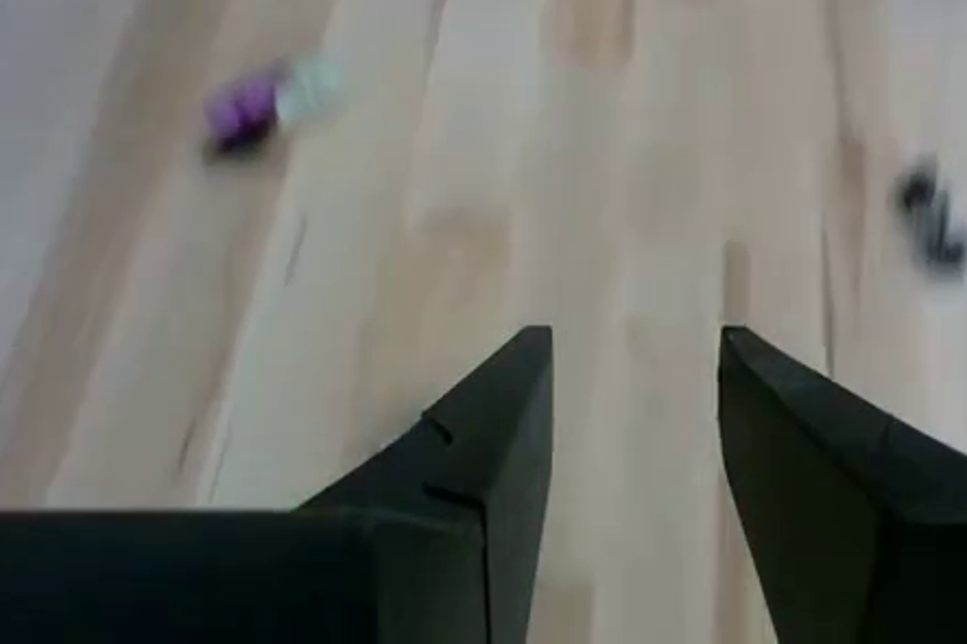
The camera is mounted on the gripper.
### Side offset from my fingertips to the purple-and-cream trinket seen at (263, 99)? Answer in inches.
It comes to 5.2 in left.

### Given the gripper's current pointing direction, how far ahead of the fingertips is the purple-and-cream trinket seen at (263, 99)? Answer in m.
Something like 0.176 m.

